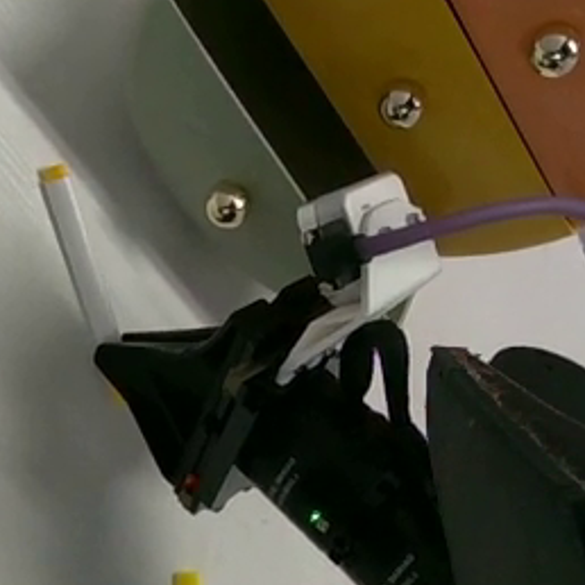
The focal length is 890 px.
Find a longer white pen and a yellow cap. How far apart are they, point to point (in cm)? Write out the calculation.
Longer white pen: at (55, 177), depth ≈ 43.0 cm
Yellow cap: at (187, 583), depth ≈ 45.6 cm
Offset across the image ≈ 21.5 cm
Depth offset = 45.6 − 43.0 = 2.6 cm
Total distance = √(offset across the image² + depth offset²) = √(21.5² + 2.6²) = 21.7 cm
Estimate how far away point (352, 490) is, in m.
0.337
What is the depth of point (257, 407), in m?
0.340
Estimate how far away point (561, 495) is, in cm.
8.6
